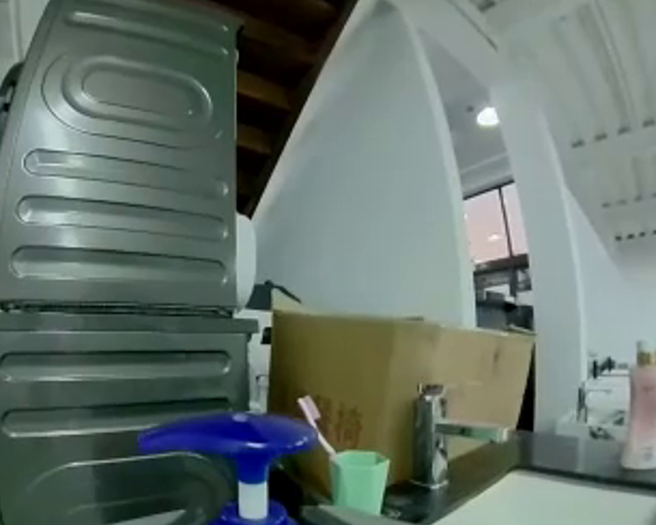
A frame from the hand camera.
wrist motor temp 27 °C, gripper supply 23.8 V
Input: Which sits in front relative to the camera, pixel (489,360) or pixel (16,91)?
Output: pixel (16,91)
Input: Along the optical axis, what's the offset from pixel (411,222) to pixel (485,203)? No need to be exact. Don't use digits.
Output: one hundred fifty-four inches
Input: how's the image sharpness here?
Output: soft, a bit blurry
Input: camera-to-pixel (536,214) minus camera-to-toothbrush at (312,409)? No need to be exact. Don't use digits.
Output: fifty-five inches
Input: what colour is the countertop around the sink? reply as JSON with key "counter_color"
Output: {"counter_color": "black"}
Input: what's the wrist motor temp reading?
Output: The wrist motor is at 27 °C.
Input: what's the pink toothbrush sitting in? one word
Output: cup
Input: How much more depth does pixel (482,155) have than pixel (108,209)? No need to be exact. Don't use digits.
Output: one hundred sixty inches
